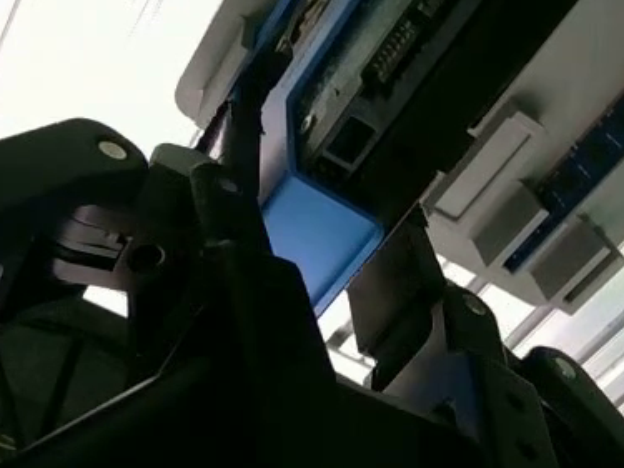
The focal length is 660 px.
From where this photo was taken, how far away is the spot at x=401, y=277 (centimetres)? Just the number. 13.2
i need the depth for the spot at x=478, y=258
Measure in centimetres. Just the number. 31.2
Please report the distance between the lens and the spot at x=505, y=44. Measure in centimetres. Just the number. 11.0
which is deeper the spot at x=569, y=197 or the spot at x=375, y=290 spot at x=569, y=197
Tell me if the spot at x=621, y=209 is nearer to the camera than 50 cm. yes
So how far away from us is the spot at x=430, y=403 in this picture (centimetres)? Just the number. 10.2
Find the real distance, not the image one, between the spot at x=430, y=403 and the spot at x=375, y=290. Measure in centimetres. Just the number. 3.8
